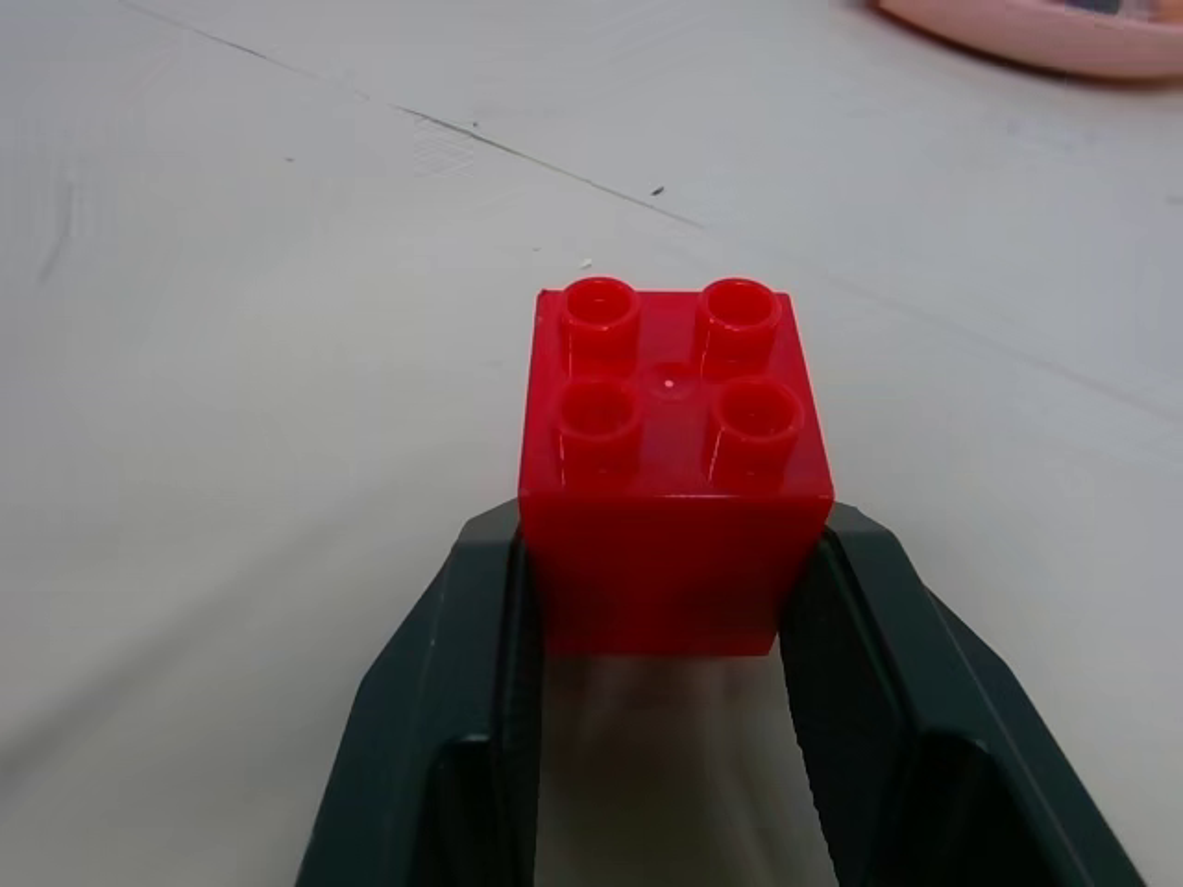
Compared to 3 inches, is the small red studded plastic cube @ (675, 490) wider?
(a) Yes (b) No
b
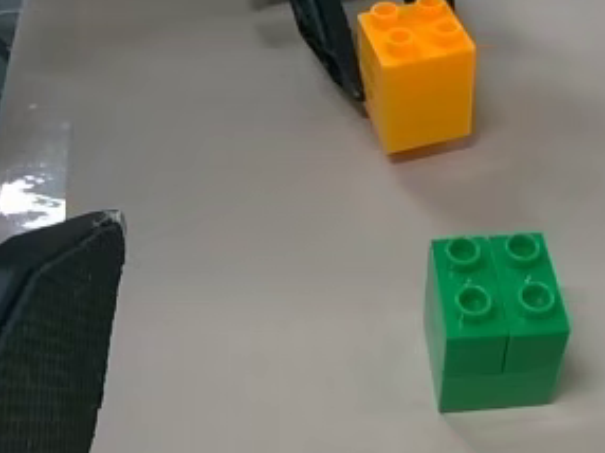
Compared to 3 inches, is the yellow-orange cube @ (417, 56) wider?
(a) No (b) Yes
a
